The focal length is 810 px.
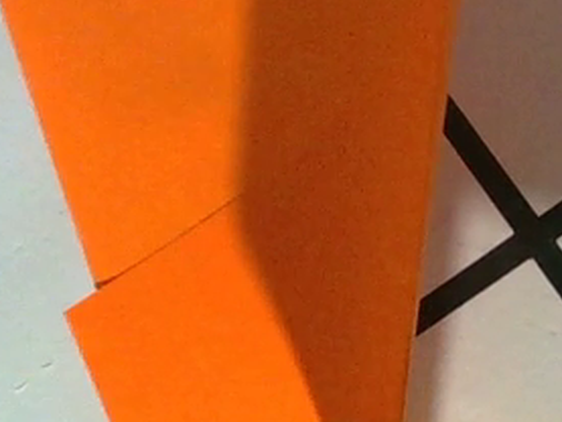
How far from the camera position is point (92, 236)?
13.7 cm

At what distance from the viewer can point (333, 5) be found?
0.377 feet

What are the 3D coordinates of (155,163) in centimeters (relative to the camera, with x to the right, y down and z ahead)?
(-2.0, -0.8, 12.9)

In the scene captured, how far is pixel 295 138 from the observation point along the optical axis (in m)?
0.117

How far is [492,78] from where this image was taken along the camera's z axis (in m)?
0.113

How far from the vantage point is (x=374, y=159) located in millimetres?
110

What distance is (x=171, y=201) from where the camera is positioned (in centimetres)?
12.7

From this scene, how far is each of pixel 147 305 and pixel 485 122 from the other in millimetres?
59

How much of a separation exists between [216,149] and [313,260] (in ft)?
0.079

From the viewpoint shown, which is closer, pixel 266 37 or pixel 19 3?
pixel 266 37

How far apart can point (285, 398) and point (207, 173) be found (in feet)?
0.116

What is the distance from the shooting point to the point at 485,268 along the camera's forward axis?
0.363ft

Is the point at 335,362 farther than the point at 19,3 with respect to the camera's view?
No

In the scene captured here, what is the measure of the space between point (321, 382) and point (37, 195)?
64 mm

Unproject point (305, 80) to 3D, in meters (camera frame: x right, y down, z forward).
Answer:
(0.004, -0.019, 0.117)

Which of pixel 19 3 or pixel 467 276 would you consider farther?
pixel 19 3

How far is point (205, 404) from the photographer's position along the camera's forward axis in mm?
121

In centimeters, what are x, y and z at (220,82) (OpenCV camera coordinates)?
(-0.9, -2.0, 12.4)

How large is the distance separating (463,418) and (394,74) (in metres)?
0.049

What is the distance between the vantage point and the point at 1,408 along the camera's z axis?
0.143 m
